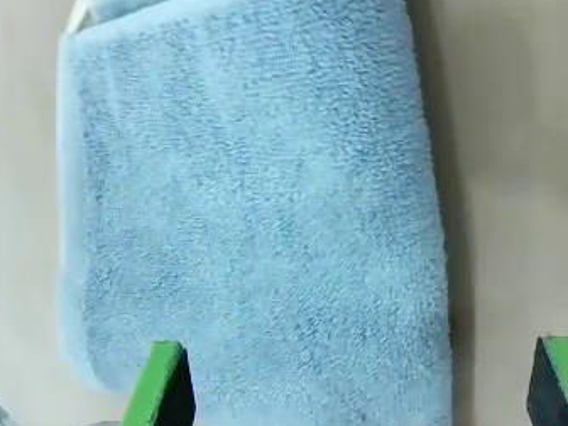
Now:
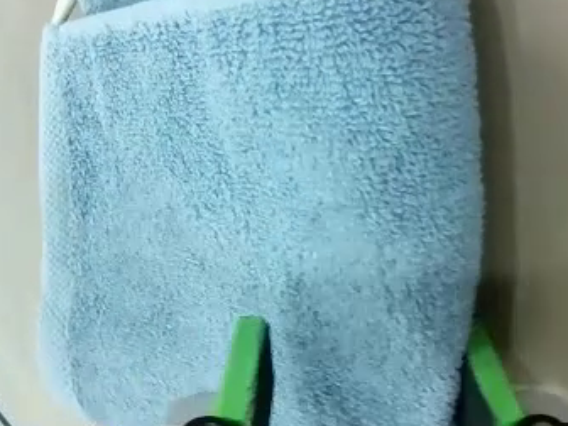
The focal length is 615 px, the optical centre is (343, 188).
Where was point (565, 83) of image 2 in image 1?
[484, 53]
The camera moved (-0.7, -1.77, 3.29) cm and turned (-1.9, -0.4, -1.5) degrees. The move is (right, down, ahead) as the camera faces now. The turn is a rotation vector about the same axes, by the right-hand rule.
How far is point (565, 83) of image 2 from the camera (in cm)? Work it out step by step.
Same point in image 1: (484, 53)
Lens distortion: too large to triangulate
Estimated depth ≈ 11.8 cm
